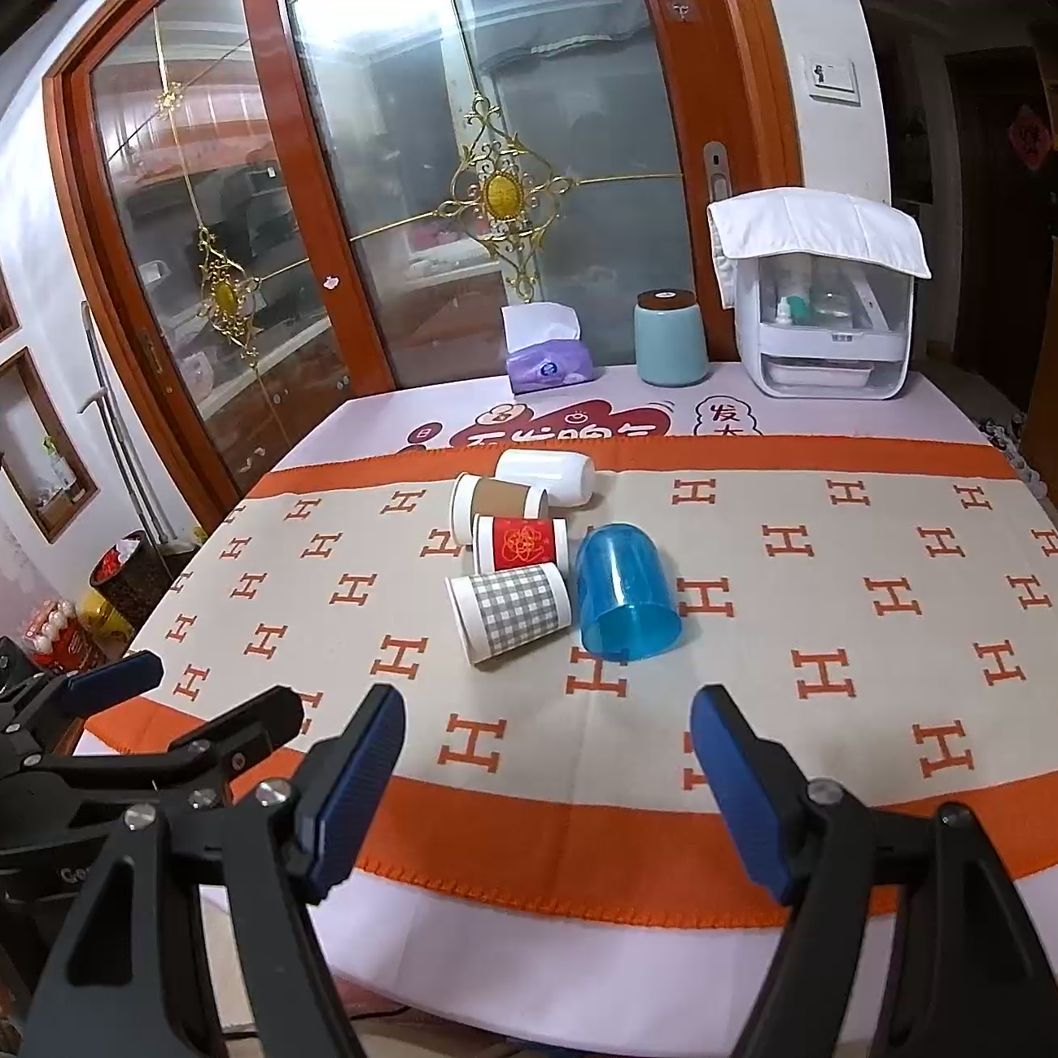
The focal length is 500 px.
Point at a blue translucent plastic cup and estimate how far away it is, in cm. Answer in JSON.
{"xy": [626, 599], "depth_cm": 34.1}
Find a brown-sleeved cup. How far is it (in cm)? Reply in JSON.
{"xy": [498, 496], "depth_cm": 46.5}
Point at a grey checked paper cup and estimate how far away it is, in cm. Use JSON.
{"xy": [511, 612], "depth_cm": 36.4}
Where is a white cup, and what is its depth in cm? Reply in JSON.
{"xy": [545, 475], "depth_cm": 49.4}
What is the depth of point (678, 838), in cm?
26.5
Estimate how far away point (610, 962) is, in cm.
21.5
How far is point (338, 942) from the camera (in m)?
0.237
